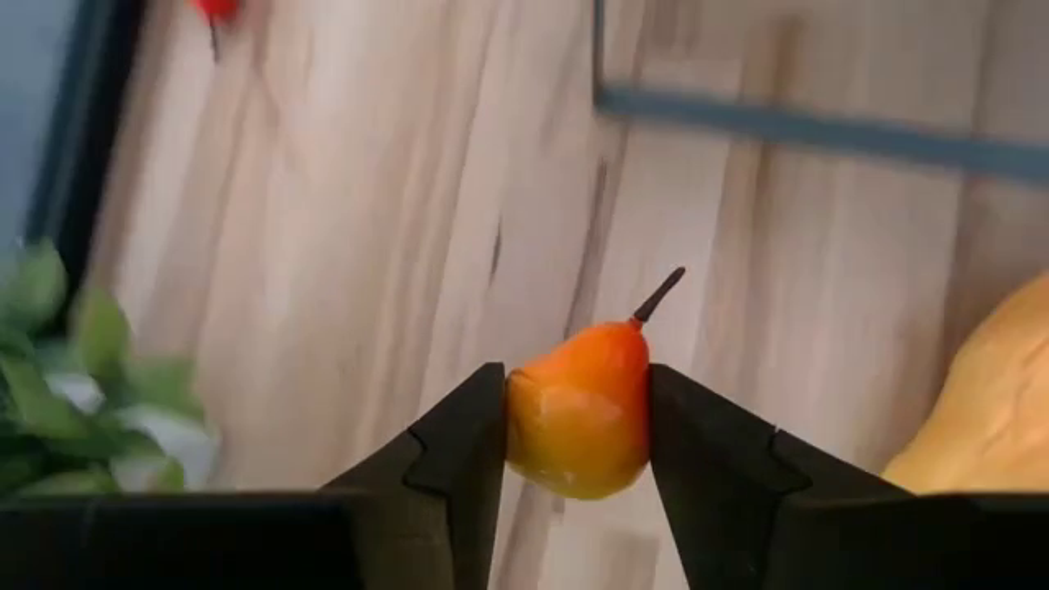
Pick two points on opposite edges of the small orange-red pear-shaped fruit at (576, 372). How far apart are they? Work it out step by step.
Real span ≈ 2.3 cm
Edge pixels: (526, 363), (648, 387)
Apparent span = √((648 − 526)² + (387 − 363)²) = 124 px
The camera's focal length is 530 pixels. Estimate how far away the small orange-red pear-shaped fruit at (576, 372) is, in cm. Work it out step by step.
Depth = focal length × real span ÷ apparent span = 530 × 2.3 ÷ 124 = 9.8 cm
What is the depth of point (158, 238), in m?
0.252
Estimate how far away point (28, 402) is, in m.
0.141
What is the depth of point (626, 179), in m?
0.228
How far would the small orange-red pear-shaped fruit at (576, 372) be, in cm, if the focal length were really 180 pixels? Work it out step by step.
Depth = focal length × real span ÷ apparent span = 180 × 2.3 ÷ 124 = 3.3 cm
